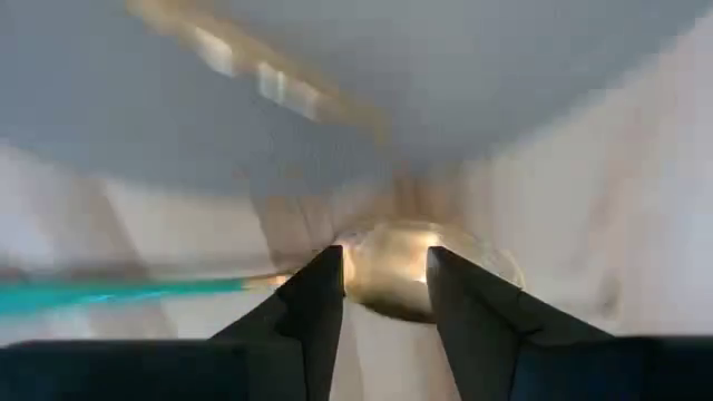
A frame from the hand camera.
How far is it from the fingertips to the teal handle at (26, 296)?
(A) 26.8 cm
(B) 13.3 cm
B
